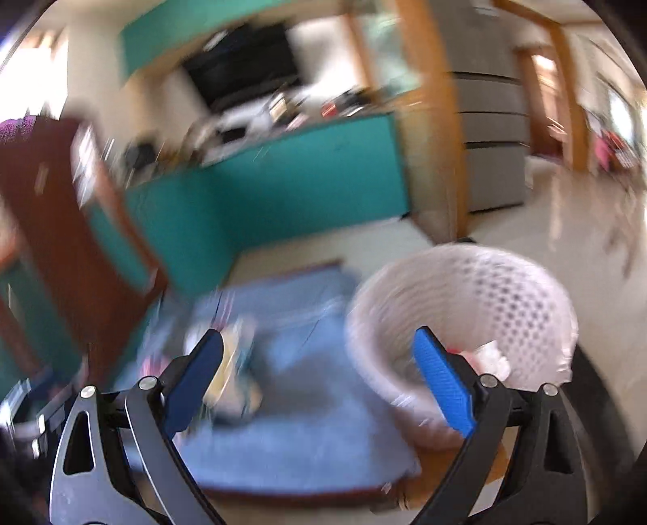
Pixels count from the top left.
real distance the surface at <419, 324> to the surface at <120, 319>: 541 millimetres.
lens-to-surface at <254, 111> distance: 1637 millimetres.
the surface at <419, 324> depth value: 399 millimetres.
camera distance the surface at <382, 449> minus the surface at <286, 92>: -1287 millimetres.
